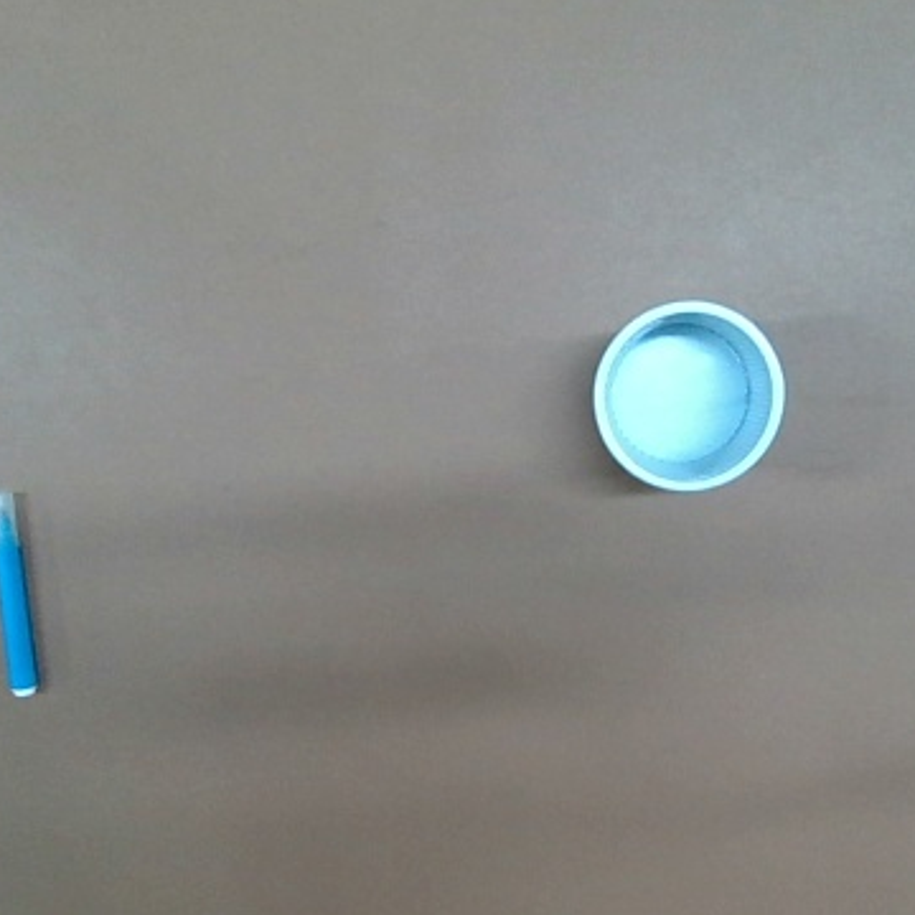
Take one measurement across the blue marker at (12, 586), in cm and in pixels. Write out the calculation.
Actual size ≈ 12.8 cm
Edge pixels: (1, 495), (26, 694)
Size in pixels = √((26 − 1)² + (694 − 495)²) = 201 px
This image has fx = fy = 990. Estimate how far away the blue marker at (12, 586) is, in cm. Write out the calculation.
Depth = focal length × actual size / size in pixels = 990 × 12.8 / 201 = 63.0 cm
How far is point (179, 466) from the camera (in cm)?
59.5
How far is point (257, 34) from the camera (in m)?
0.533
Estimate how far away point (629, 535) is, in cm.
58.4
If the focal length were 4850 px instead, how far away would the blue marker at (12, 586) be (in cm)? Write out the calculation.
Depth = focal length × actual size / size in pixels = 4850 × 12.8 / 201 = 308.9 cm
